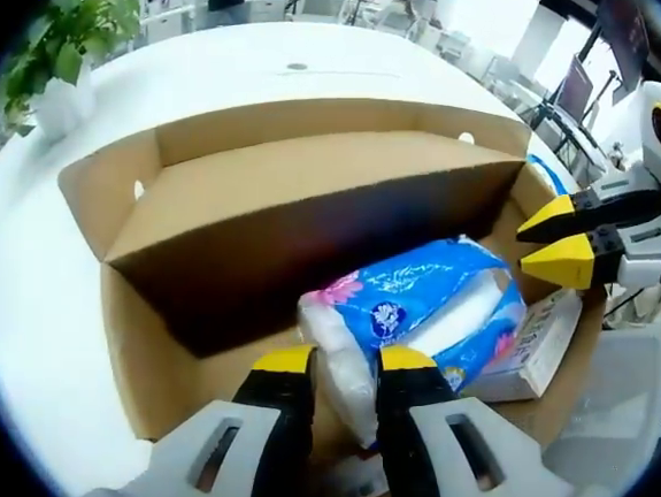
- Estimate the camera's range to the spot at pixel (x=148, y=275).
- ~7.6 centimeters
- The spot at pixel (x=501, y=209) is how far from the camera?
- ~19.5 centimeters
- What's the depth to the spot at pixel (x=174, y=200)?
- ~9.7 centimeters
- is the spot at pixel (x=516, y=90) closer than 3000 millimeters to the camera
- Yes
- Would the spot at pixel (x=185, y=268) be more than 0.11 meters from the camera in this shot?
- No
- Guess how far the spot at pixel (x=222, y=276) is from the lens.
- ~10.0 centimeters
